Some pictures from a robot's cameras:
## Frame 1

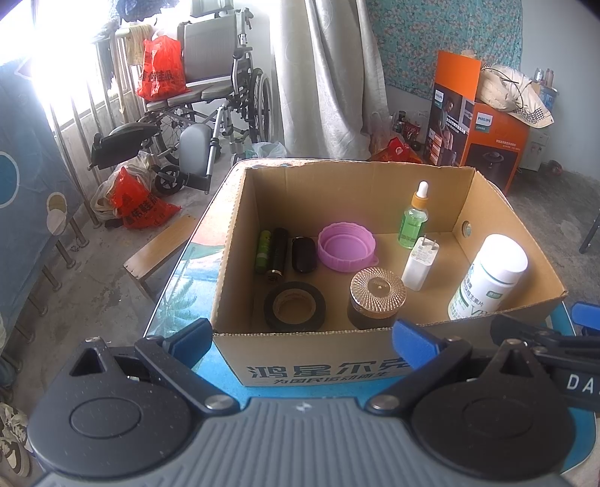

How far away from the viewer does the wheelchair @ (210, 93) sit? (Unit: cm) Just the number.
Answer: 105.9
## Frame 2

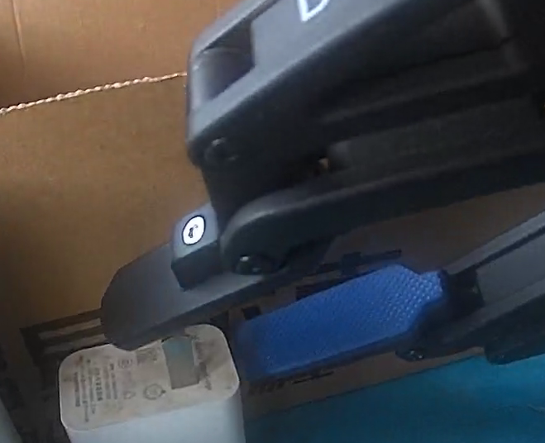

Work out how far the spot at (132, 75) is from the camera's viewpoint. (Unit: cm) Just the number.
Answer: 34.4
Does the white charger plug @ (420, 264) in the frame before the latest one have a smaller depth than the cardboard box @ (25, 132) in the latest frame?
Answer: No.
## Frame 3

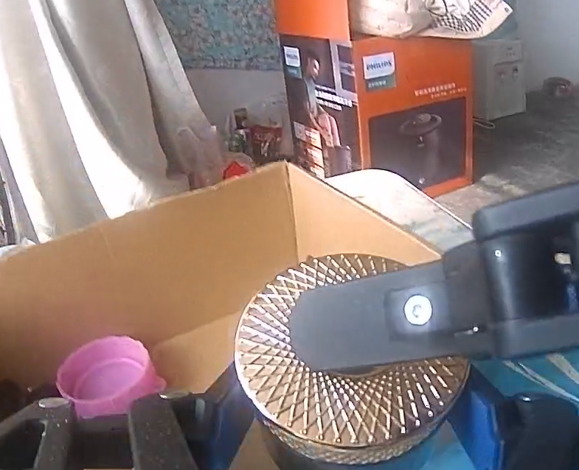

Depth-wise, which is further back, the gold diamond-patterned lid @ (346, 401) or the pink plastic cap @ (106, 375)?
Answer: pink plastic cap
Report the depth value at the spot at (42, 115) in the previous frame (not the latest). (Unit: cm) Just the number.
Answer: 12.2
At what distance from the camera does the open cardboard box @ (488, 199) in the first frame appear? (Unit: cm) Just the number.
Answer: 31.2
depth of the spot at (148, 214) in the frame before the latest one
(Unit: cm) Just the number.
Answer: 14.1
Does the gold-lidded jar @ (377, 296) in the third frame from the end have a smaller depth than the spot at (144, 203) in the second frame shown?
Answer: No.
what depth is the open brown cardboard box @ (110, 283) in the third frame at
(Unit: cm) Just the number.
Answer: 40.3
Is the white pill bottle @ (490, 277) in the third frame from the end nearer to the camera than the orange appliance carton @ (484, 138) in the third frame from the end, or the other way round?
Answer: white pill bottle
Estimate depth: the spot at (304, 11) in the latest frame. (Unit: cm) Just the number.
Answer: 155.0
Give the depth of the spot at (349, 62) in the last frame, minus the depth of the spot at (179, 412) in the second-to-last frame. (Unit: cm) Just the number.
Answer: 127.6
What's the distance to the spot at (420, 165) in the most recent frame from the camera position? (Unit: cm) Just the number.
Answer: 163.2
